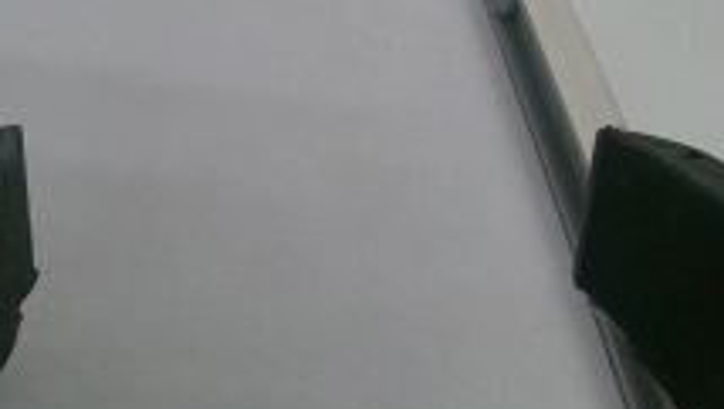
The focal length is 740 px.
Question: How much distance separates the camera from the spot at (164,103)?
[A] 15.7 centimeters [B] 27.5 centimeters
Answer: A

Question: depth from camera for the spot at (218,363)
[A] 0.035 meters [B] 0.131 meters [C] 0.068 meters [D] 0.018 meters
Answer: B

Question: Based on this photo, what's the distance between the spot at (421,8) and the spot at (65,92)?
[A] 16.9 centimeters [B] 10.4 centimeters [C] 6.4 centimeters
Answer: B

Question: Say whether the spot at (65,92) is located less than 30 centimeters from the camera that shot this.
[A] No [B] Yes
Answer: B

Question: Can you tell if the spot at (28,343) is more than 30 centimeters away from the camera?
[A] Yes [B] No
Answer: B

